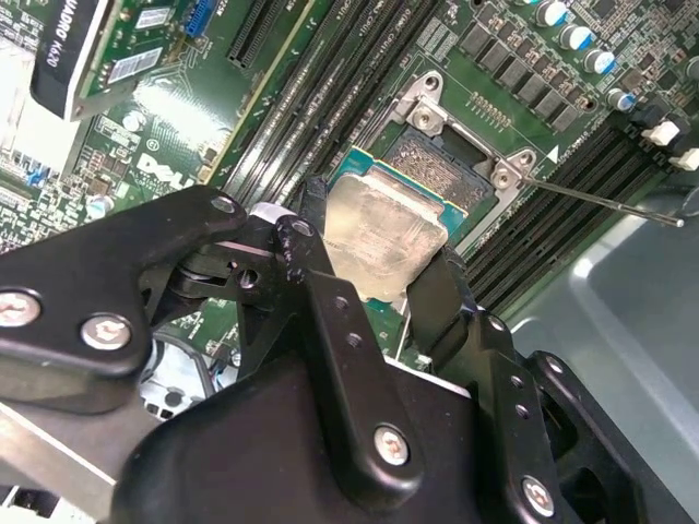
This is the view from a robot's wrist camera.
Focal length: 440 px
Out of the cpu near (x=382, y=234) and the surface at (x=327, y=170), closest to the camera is the cpu near (x=382, y=234).
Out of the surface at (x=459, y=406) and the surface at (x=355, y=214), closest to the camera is the surface at (x=459, y=406).
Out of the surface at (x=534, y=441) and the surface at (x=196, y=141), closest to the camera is the surface at (x=534, y=441).
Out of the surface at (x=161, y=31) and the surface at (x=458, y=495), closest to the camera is the surface at (x=458, y=495).
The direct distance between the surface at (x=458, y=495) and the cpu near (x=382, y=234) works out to 89 mm.
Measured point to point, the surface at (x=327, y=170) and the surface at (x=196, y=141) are 57 mm apart.
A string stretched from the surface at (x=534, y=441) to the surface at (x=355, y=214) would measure 84 mm.
